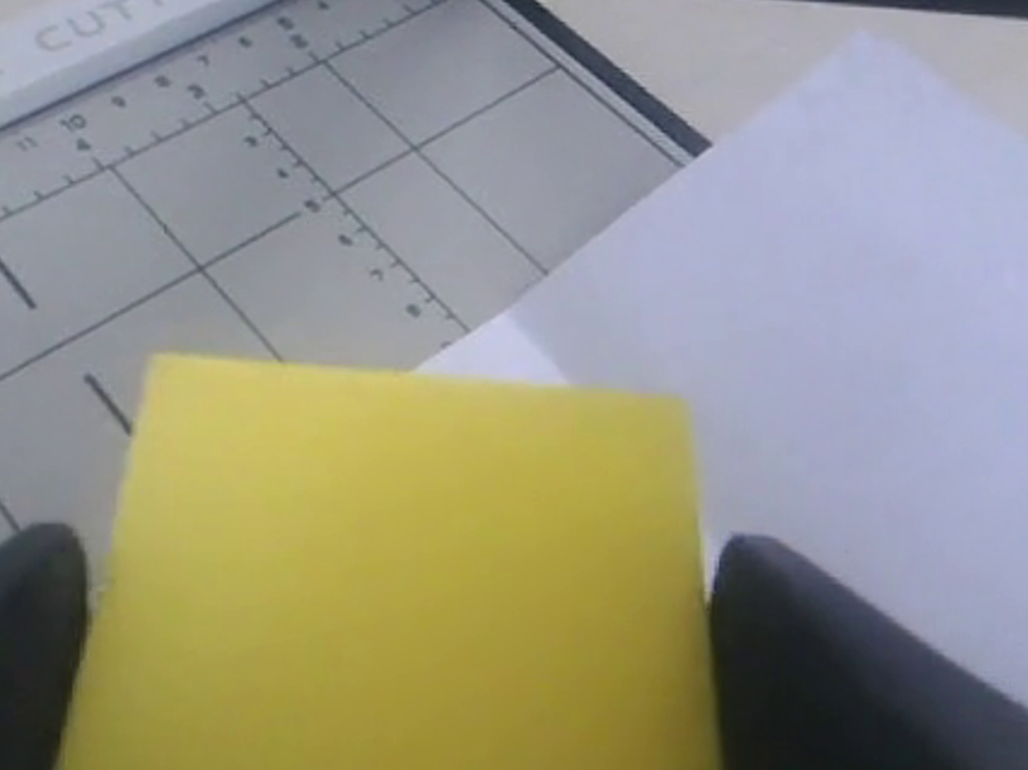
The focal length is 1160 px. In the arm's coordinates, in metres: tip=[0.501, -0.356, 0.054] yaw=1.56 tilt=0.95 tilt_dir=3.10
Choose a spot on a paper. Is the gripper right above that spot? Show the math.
Paper: at (389, 735)
Spot straight below the gripper: (400, 617)
Offset right in the image ~ -0.001 m
Offset up in the image ~ -0.015 m
Image right, in the arm's axes = (cos(yaw), sin(yaw)) = (cos(1.56), sin(1.56)) = (0.011, 1.000)
Image up, in the arm's axes = (-sin(yaw), cos(yaw)) = (-1.000, 0.011)
Move = offset right * image right + offset up * image up = -0.001 * (0.011, 1.000) + (-0.015) * (-1.000, 0.011) = (0.015, -0.001) m
Goal = tip + move = (0.501, -0.356) + (0.015, -0.001) = (0.516, -0.357) m
Length of the move = sqrt(0.015**2 + (-0.001)**2) = 0.015 m
Lined up (within 0.02 m)? 0.015 < 0.02, so yes
